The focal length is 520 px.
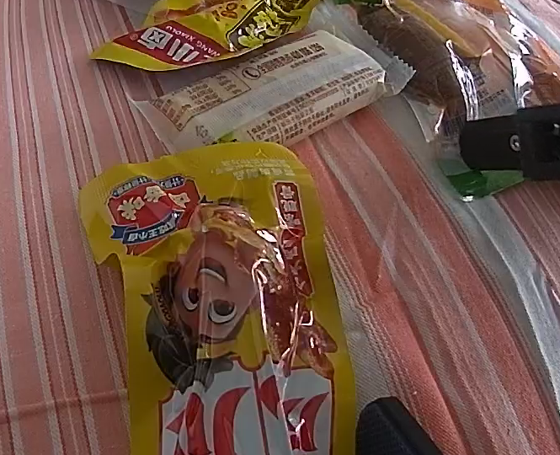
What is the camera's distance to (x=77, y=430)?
10.2 cm

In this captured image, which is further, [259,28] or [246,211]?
[259,28]

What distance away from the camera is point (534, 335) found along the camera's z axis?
0.492 feet

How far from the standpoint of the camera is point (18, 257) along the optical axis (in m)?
0.13

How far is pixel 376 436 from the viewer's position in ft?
0.35

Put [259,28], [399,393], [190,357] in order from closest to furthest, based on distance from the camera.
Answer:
[190,357], [399,393], [259,28]

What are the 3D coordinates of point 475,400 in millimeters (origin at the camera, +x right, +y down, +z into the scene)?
(56, 45, 131)

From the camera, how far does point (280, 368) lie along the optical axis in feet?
0.34

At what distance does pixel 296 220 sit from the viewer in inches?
5.37

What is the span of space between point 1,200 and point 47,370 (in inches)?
2.26

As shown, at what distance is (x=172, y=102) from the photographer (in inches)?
6.66

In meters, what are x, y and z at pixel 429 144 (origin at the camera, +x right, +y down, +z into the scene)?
(0.059, -0.032, 0.196)

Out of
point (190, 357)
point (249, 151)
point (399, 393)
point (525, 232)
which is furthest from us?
point (525, 232)

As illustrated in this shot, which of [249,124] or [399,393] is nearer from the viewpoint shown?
[399,393]

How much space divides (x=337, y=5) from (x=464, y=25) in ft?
0.23

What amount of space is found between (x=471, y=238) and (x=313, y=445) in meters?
0.10

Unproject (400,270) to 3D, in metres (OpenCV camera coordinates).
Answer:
(0.036, 0.012, 0.153)

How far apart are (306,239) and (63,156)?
0.265ft

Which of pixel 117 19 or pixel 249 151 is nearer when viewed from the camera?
pixel 249 151

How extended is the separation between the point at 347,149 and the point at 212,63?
0.06 metres

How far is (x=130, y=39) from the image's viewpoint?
0.615ft

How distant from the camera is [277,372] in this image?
10.1cm

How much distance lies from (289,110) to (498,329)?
9.6 cm
